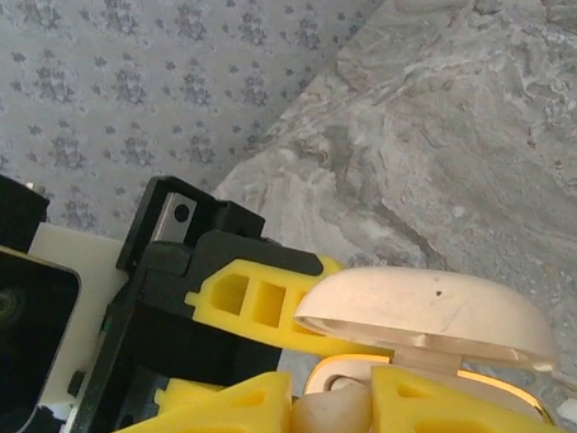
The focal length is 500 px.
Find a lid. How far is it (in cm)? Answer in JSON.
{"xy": [441, 319], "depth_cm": 8.7}
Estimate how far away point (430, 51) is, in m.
0.574
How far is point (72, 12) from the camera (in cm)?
57.9
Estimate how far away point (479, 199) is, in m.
0.409
